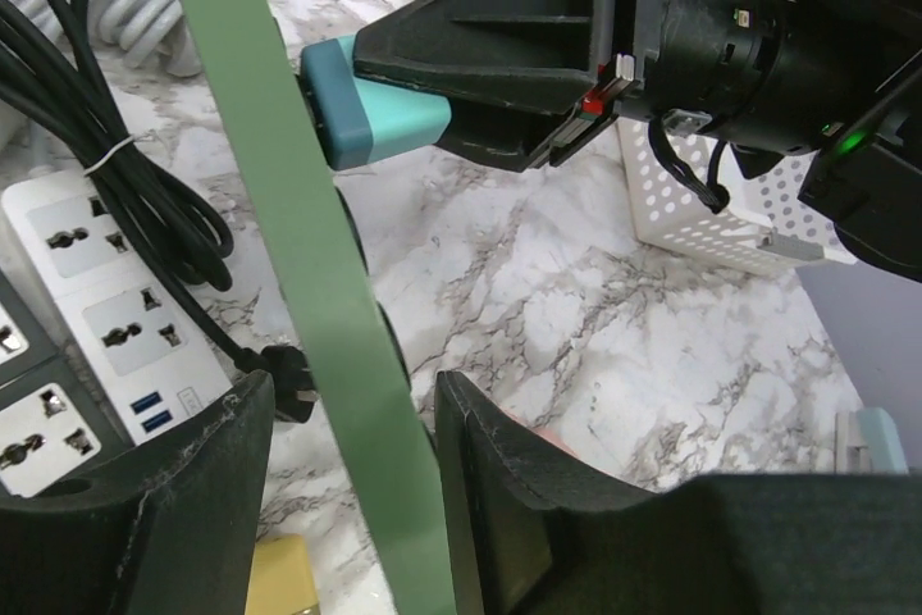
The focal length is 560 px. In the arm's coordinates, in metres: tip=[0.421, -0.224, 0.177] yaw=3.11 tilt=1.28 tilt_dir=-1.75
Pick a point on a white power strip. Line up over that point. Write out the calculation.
White power strip: pixel (142, 345)
Where the gripper would land: (317, 405)
Gap right in the image ≈ -0.048 m
Gap up in the image ≈ 0.040 m
Image right, in the arm's axes = (cos(yaw), sin(yaw)) = (cos(3.11), sin(3.11)) = (-1.000, 0.032)
Image up, in the arm's axes = (-sin(yaw), cos(yaw)) = (-0.032, -1.000)
Move = gap right × image right + gap up × image up = -0.048 × (-1.000, 0.032) + 0.040 × (-0.032, -1.000) = (0.047, -0.042) m
New position = tip + move = (0.421, -0.224) + (0.047, -0.042) = (0.468, -0.266) m
Length of the move = √(0.047² + (-0.042)²) = 0.063 m
Lined up before moving (within 0.02 m)? 0.063 ≥ 0.02, so no
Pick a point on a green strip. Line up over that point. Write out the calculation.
Green strip: pixel (392, 467)
Where the gripper would land: (317, 405)
Gap right in the image ≈ 0.026 m
Gap up in the image ≈ -0.018 m
Image right, in the arm's axes = (cos(yaw), sin(yaw)) = (cos(3.11), sin(3.11)) = (-1.000, 0.032)
Image up, in the arm's axes = (-sin(yaw), cos(yaw)) = (-0.032, -1.000)
Move = gap right × image right + gap up × image up = 0.026 × (-1.000, 0.032) + (-0.018) × (-0.032, -1.000) = (-0.025, 0.019) m
New position = tip + move = (0.421, -0.224) + (-0.025, 0.019) = (0.396, -0.205) m
Length of the move = √((-0.025)² + 0.019²) = 0.031 m
Lined up before moving (within 0.02 m)? 0.031 ≥ 0.02, so no
